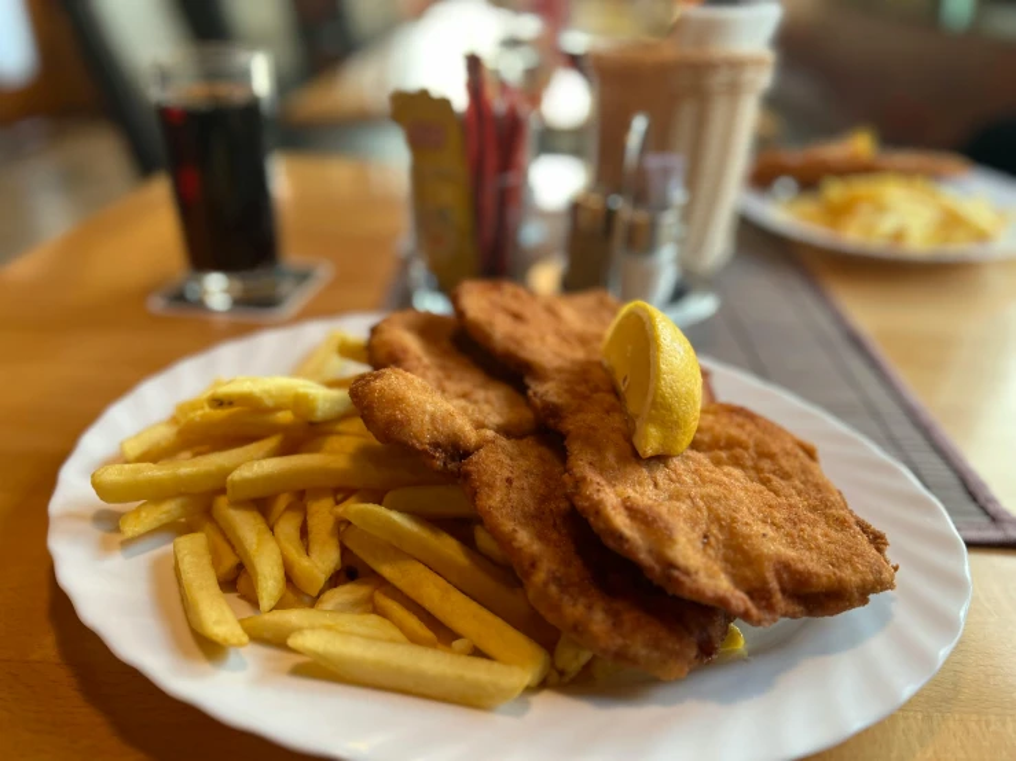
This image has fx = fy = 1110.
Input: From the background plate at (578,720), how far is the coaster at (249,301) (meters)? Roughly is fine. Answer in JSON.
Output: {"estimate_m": 0.37}
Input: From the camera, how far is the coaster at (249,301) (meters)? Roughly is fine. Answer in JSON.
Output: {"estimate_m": 0.62}
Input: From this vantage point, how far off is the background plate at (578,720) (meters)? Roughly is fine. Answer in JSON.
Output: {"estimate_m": 0.32}
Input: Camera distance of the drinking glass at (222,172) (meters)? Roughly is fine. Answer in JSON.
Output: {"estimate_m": 0.60}
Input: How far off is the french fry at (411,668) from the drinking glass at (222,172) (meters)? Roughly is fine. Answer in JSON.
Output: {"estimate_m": 0.36}
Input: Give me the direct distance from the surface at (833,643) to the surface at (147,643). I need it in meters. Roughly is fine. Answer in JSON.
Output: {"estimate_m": 0.21}
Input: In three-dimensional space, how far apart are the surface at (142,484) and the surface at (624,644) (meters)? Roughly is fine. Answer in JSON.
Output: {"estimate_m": 0.17}
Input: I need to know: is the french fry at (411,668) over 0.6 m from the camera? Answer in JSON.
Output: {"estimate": false}
